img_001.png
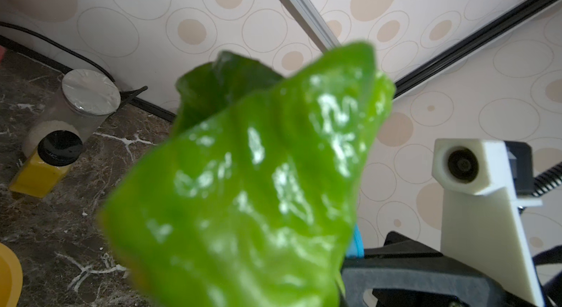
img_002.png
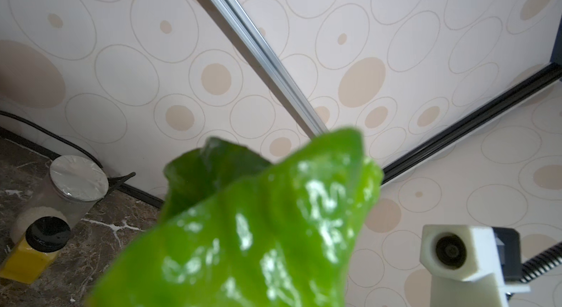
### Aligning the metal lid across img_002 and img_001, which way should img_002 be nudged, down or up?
up

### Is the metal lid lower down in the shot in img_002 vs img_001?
yes

